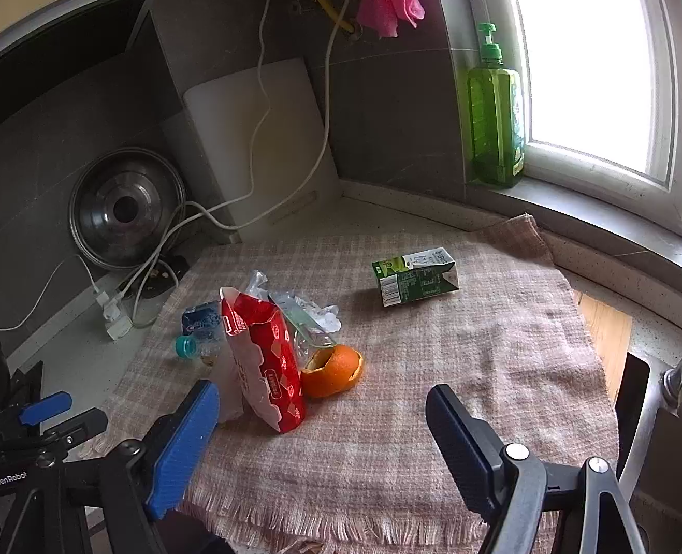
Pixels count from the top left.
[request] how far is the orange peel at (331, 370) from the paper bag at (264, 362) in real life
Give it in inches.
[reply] Looks like 2.8 inches.
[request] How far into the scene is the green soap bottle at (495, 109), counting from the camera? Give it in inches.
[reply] It's 17.1 inches away.
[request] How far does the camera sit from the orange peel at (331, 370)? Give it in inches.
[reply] The camera is 11.7 inches from the orange peel at (331, 370).
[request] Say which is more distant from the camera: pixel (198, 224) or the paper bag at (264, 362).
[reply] Pixel (198, 224) is the farther one.
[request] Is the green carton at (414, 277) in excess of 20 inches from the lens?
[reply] No.
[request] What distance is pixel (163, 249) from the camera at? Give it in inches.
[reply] Close to 27.0 inches.
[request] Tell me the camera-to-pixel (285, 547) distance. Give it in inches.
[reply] 8.0 inches.
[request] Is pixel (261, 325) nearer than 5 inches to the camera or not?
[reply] No.
